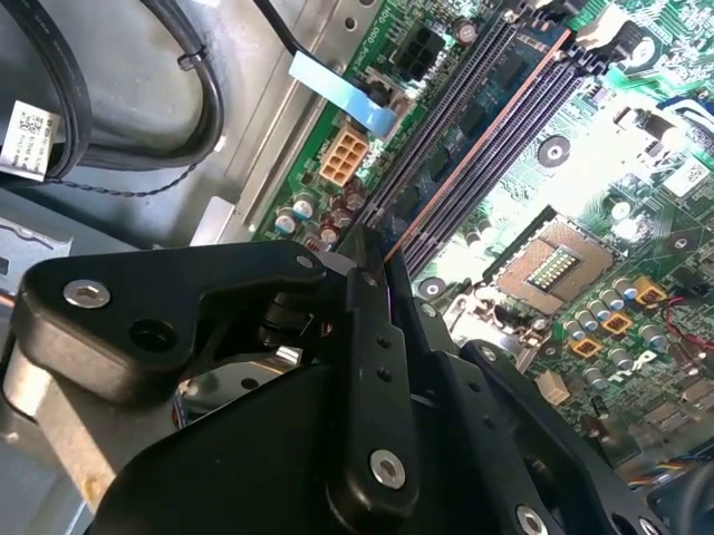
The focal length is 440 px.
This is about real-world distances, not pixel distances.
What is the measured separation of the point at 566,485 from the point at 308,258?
0.241 feet

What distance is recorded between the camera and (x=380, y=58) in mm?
143

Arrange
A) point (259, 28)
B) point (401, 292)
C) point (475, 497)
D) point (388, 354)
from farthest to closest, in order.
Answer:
1. point (259, 28)
2. point (401, 292)
3. point (388, 354)
4. point (475, 497)

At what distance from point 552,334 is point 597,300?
2.7cm

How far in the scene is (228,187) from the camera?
0.185 metres

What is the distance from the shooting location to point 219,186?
18.5 cm

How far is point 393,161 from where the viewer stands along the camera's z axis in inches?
6.36

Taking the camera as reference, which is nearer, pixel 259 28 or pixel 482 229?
pixel 259 28

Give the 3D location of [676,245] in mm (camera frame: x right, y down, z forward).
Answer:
(136, -9, 185)

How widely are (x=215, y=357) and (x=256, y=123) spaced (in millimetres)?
104

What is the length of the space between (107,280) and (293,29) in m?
0.116

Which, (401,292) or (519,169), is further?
(519,169)

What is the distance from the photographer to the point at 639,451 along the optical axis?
0.227 metres

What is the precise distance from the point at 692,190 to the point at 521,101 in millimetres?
84

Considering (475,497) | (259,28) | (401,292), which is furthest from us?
(259,28)

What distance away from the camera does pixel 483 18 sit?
0.446 feet

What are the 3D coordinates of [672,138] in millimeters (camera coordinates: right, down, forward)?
(113, -46, 156)

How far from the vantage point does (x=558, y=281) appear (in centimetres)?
19.4

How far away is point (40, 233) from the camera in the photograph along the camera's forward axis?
5.15 inches

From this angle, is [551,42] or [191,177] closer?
[551,42]

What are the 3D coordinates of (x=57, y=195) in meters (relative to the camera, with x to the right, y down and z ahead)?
(-0.126, -0.030, 0.184)

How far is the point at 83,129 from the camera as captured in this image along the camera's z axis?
0.145 m
